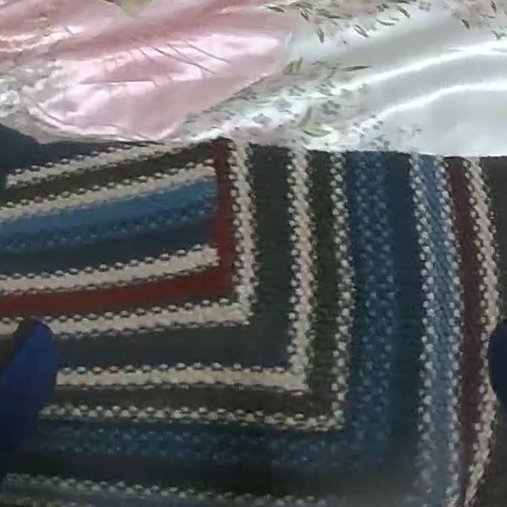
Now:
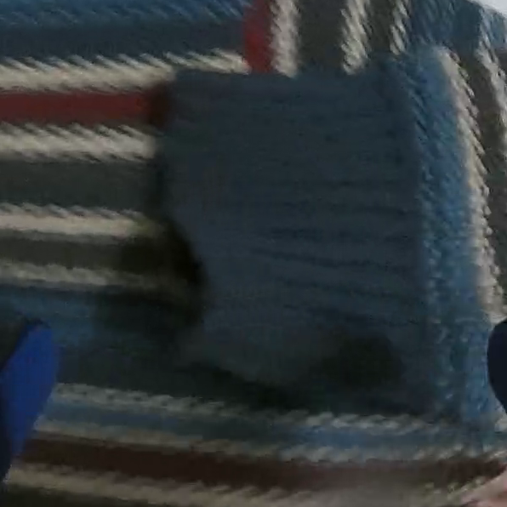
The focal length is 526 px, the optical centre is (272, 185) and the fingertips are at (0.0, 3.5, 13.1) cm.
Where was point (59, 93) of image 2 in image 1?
[92, 291]
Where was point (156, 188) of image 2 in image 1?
[163, 349]
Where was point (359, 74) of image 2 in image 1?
[306, 240]
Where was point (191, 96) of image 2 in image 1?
[182, 281]
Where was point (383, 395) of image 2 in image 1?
[331, 480]
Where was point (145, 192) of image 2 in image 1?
[155, 353]
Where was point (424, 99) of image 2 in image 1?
[355, 251]
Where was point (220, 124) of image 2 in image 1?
[205, 298]
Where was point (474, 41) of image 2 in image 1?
[405, 186]
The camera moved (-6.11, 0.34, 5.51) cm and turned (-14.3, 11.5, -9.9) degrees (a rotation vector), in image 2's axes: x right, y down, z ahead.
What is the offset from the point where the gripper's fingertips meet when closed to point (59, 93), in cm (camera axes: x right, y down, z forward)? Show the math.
Same point in image 1: (92, 291)
Lens distortion: large, but it mostly cancels out here
Without the rotation = (92, 291) rotated by (14.3, -11.5, 9.9) degrees = (-39, 117)
Shift in x = -39 - 59 = -98 px
Pixels from centre = -39 - 272 = -311 px
Depth = (focal length * move right - pixels from centre * move ahead) / shift = (526 * (-6.11) - (-311) * 5.51) / (-98) = (-3213.86 - (-1713.61)) / (-98) = -1500.25 / (-98) = 15.3 cm
Right of the camera ≈ -6.7 cm
Down from the camera ≈ -2.9 cm
From the fingertips = (right, down, depth) - fingertips = (-6.7, -2.9, 15.3) - (0.0, 3.5, 13.1) = (-6.7, -6.4, 2.2) cm
Would the fingertips close on that exact spot? no
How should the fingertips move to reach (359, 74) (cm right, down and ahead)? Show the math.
Same point in image 1: (306, 240)
Lens distortion: small
Without the rotation = (306, 240) rotated by (14.3, -11.5, 9.9) degrees = (201, 104)
Shift in x = 201 - 359 = -158 px
Pixels from centre = 201 - 272 = -71 px
Depth = (focal length * move right - pixels from centre * move ahead) / shift = (526 * (-6.11) - (-71) * 5.51) / (-158) = (-3213.86 - (-391.21)) / (-158) = -2822.65 / (-158) = 17.9 cm
Right of the camera ≈ 3.0 cm
Down from the camera ≈ -3.9 cm
From the fingertips = (right, down, depth) - fingertips = (3.0, -3.9, 17.9) - (0.0, 3.5, 13.1) = (3.0, -7.4, 4.8) cm
Would the fingertips close on that exact spot? no
